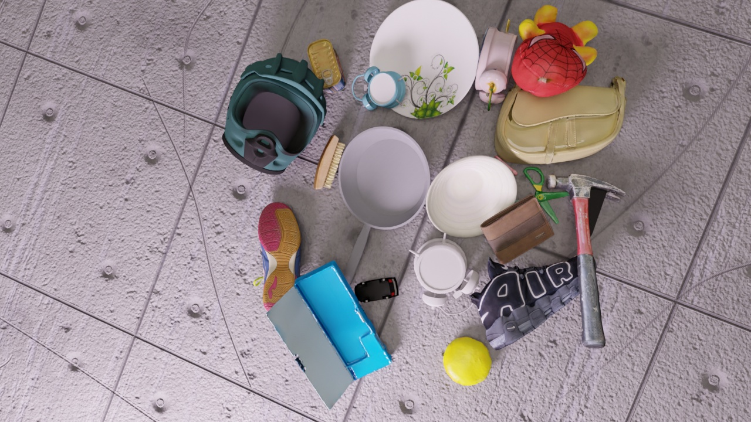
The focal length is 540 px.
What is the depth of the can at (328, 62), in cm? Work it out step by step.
Edge pixels: (317, 40), (334, 92)
Real size across the line of sight ≈ 11.3 cm
Size in the image = √((334 − 317)² + (92 − 40)²) = 55 px
Depth = focal length × real size / size in the image = 540 × 11.3 / 55 = 110.9 cm
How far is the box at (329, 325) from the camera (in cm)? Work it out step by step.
Edge pixels: (296, 279), (360, 378)
Real size across the line of sight ≈ 23.0 cm
Size in the image = √((360 − 296)² + (378 − 279)²) = 118 px
Depth = focal length × real size / size in the image = 540 × 23.0 / 118 = 105.3 cm
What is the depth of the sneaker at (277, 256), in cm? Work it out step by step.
Edge pixels: (271, 203), (277, 301)
Real size across the line of sight ≈ 20.3 cm
Size in the image = √((277 − 271)² + (301 − 203)²) = 98 px
Depth = focal length × real size / size in the image = 540 × 20.3 / 98 = 111.9 cm
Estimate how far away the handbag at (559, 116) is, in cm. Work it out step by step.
Edge pixels: (495, 128), (624, 114)
Real size across the line of sight ≈ 24.6 cm
Size in the image = √((624 − 495)² + (128 − 114)²) = 130 px
Depth = focal length × real size / size in the image = 540 × 24.6 / 130 = 102.2 cm
